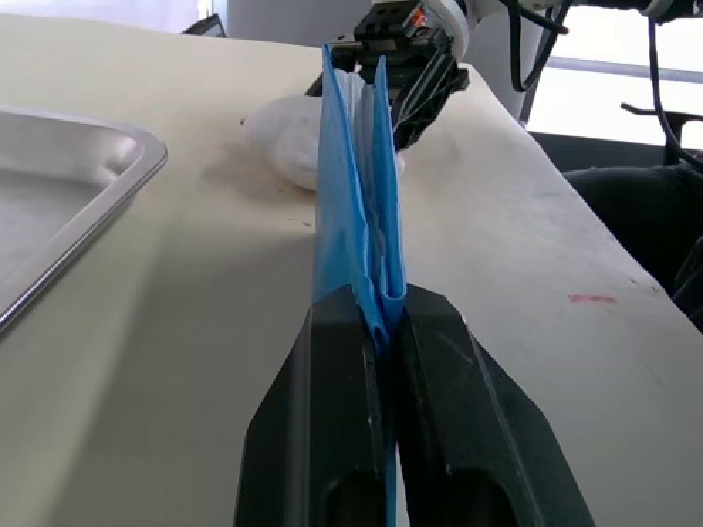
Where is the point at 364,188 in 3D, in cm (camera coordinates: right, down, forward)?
(0.2, -1.5, 11.1)

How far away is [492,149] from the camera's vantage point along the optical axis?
1.307ft

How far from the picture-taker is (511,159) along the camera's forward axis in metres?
0.384

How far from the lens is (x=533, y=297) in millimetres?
244

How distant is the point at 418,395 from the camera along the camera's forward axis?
0.067m

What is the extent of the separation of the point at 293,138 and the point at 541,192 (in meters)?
0.158

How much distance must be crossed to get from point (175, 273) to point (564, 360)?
153 mm

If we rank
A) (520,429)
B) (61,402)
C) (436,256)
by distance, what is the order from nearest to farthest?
(520,429), (61,402), (436,256)

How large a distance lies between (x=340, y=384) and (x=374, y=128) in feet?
0.241

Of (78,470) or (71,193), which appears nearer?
(78,470)

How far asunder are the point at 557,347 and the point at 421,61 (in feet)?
0.592

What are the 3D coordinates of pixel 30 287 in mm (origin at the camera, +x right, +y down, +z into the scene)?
(-107, 8, 180)

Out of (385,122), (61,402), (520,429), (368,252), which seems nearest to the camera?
(520,429)

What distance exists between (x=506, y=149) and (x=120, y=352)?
1.010ft

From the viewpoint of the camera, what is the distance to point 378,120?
12.6 cm

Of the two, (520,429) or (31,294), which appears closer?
(520,429)

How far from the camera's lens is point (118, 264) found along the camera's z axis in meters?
0.227

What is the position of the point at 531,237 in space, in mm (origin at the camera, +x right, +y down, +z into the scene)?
(92, -13, 292)

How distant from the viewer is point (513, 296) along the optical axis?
0.244 metres

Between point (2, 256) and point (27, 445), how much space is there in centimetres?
10.9

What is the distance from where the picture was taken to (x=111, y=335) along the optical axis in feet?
0.623

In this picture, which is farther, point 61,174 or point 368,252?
point 61,174

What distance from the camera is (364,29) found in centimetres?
32.4
